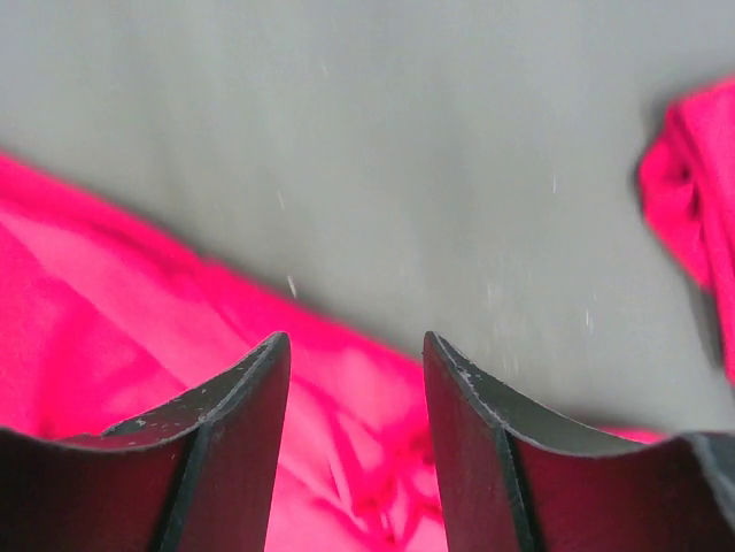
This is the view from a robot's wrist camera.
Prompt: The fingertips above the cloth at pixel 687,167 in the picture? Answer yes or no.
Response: no

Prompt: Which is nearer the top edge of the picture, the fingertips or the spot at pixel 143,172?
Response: the spot at pixel 143,172

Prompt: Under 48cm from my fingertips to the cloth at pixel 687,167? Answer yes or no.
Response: yes

